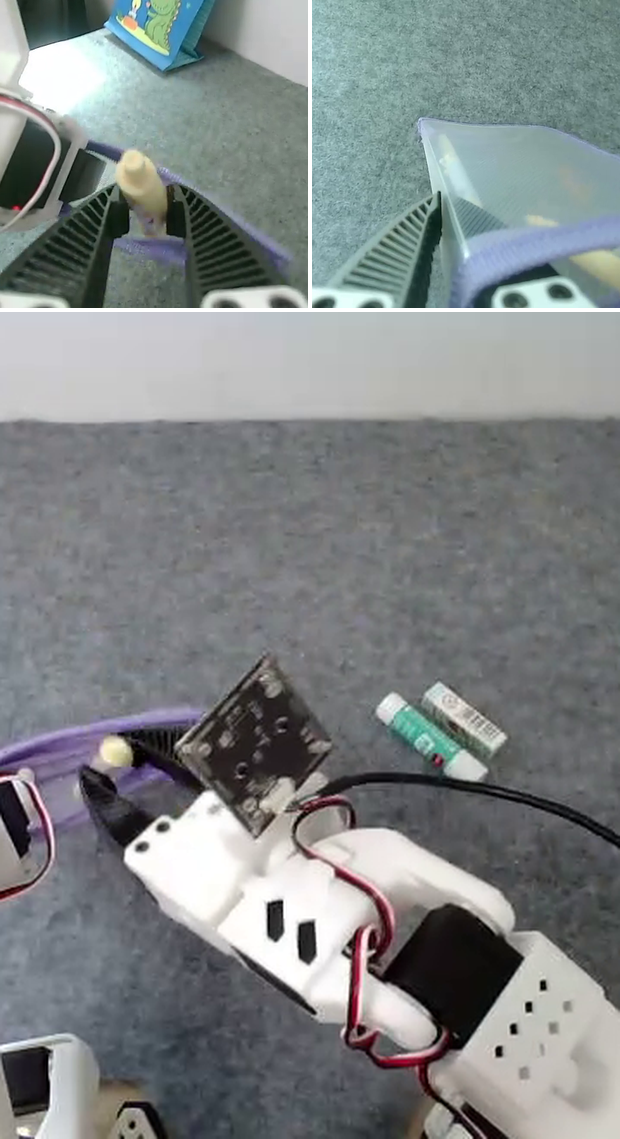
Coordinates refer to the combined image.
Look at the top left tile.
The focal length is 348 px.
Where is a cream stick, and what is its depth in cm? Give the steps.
Location: (141, 182)
Edge pixels: (127, 202), (162, 183)
Apparent span = √((162 - 127)² + (202 - 183)²) = 40 px
Real span ≈ 1.4 cm
Distance from the camera = focal length · real span / apparent span = 348 · 1.4 / 40 = 12.2 cm
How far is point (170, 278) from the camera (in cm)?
30.7
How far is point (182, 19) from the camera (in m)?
0.54
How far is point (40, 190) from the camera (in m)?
0.18
